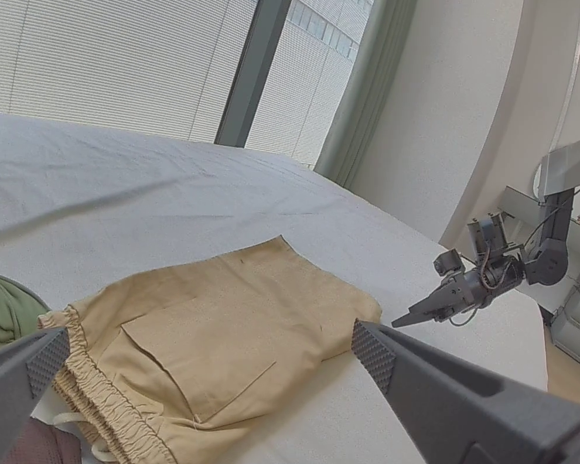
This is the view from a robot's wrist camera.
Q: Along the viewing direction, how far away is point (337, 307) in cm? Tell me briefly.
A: Its depth is about 48.5 centimeters.
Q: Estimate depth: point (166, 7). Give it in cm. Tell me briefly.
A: It's about 96.2 centimeters away.
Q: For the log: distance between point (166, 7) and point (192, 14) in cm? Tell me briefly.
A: About 13.8 centimeters apart.
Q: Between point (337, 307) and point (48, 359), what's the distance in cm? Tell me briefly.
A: About 44.6 centimeters.
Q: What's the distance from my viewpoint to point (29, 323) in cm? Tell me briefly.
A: Point (29, 323) sits about 20.7 centimeters away.
